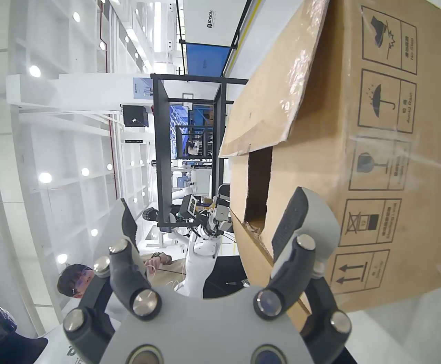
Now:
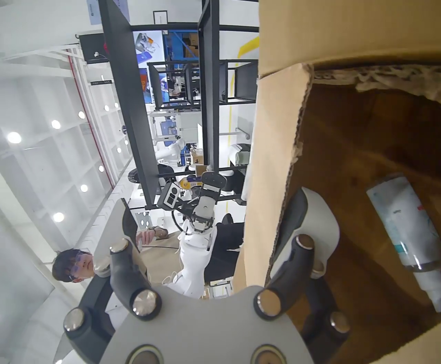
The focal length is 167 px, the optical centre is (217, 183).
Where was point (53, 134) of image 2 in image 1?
[80, 180]
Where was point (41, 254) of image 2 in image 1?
[34, 294]
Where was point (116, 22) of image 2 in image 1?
[161, 95]
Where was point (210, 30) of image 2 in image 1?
[220, 103]
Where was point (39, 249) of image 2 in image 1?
[35, 289]
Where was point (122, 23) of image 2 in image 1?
[164, 96]
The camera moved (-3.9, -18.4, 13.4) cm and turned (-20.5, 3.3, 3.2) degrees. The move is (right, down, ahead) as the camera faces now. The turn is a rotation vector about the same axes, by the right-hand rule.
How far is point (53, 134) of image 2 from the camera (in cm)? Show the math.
In image 1: (80, 180)
Lens distortion: too large to triangulate
Estimated depth ~ 345.4 cm
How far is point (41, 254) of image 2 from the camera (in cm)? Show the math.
In image 1: (34, 294)
Lens distortion: too large to triangulate
Estimated depth ~ 285.8 cm
